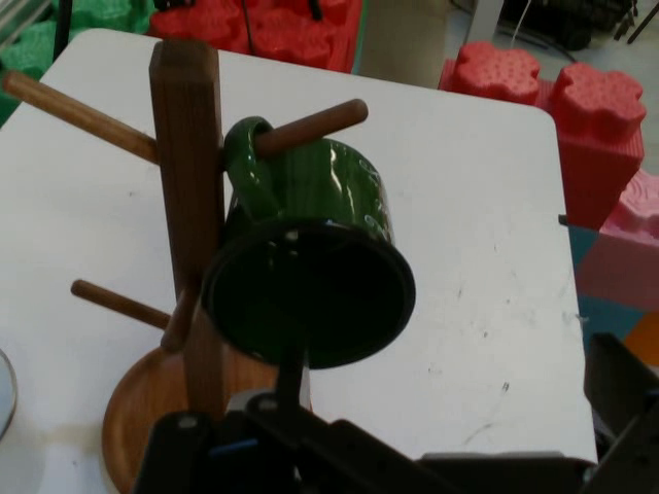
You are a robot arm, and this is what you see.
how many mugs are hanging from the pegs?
There is one mug hanging from the pegs.

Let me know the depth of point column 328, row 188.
Point column 328, row 188 has a depth from the camera of 26.2 centimeters.

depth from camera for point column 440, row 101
Point column 440, row 101 has a depth from the camera of 76.8 centimeters.

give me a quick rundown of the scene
A green mug hangs by its handle from a wooden peg stand on a scuffed white table. Dark gripper parts show along the bottom edge. Big red, green and pink toy-like blocks sit around the far side of the table.

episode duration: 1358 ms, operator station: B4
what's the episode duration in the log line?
The episode duration is 1358 ms.

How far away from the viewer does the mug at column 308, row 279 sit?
From the lens, the mug at column 308, row 279 is about 31.6 centimeters away.

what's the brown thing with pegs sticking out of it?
It's a wooden mug stand, with pegs for hanging mugs.

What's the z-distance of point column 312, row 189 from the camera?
From where the picture was taken, point column 312, row 189 is about 25.9 centimeters away.

